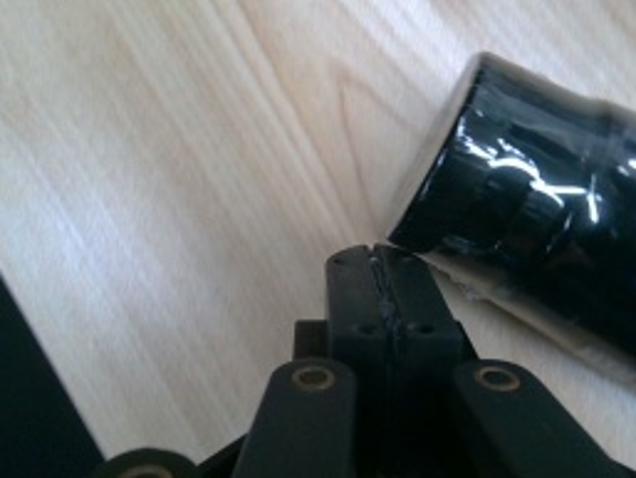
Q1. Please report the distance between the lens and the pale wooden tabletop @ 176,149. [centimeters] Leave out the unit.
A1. 13.3

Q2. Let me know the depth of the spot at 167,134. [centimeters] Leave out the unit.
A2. 13.4

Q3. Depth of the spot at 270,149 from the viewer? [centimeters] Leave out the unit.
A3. 12.9

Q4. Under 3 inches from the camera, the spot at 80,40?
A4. No.

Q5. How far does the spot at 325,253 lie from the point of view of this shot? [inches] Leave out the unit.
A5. 5.0

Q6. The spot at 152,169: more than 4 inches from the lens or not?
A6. Yes.

